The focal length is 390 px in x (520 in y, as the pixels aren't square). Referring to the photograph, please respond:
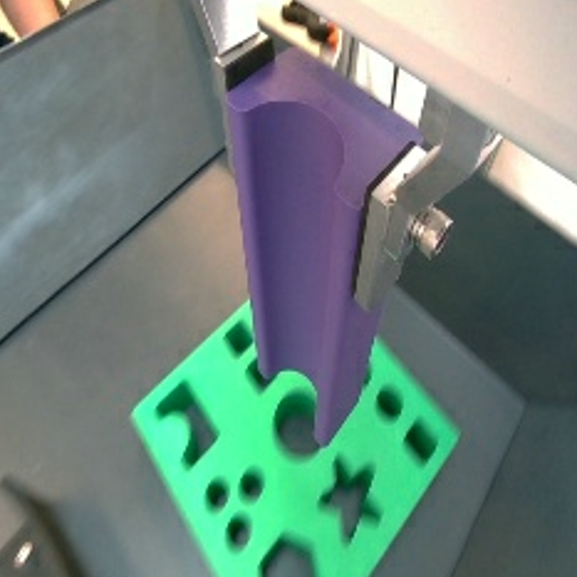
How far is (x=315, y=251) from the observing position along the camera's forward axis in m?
0.172

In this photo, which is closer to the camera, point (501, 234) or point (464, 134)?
point (464, 134)

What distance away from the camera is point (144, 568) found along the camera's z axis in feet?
1.207

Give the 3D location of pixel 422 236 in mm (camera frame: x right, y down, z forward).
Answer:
(38, -11, 110)

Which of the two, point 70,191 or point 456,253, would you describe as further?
point 70,191

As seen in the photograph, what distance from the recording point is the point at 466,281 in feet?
1.401

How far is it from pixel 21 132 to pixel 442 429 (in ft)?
1.811

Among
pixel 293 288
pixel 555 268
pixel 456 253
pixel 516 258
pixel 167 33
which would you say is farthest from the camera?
pixel 167 33

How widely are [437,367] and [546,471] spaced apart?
0.430ft

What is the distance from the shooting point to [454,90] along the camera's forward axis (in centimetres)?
7.3

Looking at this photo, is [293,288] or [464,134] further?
[293,288]

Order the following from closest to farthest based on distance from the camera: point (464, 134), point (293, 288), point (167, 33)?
point (464, 134) < point (293, 288) < point (167, 33)

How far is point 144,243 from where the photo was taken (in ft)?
1.754

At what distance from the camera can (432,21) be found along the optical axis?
0.072 metres

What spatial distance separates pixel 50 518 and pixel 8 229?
26.7cm

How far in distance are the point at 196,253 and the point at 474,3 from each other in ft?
1.599

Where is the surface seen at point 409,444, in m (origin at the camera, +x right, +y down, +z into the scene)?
(0.130, 0.125, 0.411)

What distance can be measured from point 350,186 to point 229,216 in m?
0.460

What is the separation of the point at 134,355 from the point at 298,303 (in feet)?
1.079

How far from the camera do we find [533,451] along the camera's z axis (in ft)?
1.287

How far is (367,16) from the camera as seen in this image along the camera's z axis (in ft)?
0.265

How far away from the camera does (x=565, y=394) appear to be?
40.0 cm

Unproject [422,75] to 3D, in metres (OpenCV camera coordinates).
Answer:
(0.027, -0.032, 0.077)
